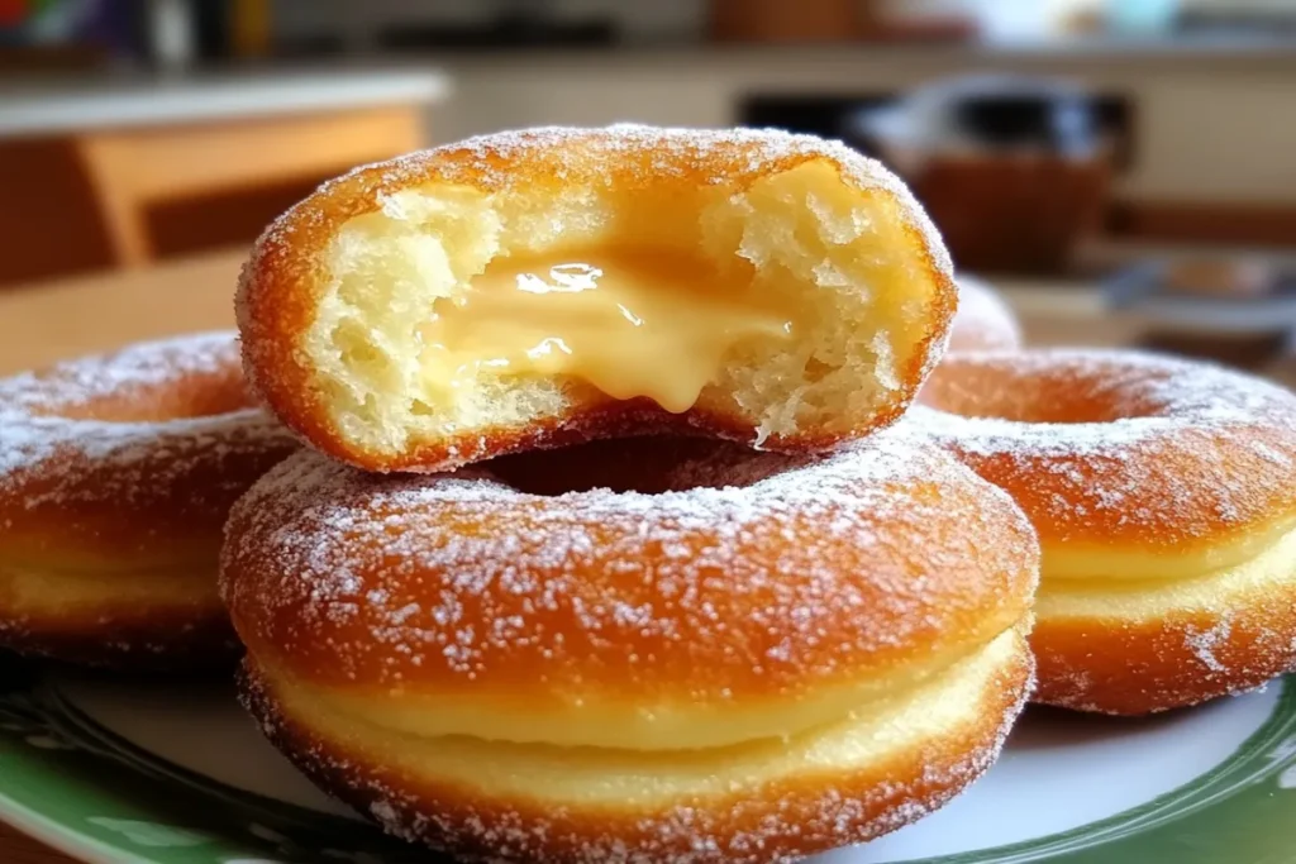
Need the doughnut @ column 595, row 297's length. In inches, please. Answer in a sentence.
I'd guess 3.1 inches.
